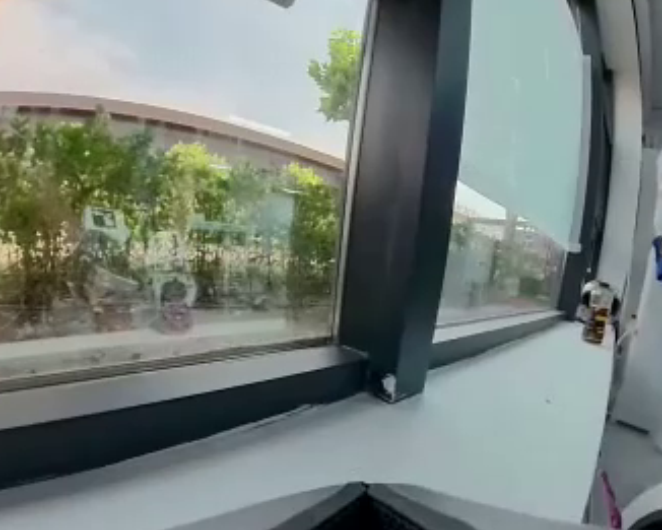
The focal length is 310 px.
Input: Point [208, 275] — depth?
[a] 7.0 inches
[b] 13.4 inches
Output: b
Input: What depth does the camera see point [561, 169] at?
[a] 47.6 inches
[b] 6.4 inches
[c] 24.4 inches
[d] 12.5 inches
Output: a
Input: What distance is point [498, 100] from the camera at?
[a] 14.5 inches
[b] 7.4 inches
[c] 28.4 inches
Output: c
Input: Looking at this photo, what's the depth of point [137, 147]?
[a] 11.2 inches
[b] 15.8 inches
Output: a
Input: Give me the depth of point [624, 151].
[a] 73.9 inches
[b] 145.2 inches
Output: a
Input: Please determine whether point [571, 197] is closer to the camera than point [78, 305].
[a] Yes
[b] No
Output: b
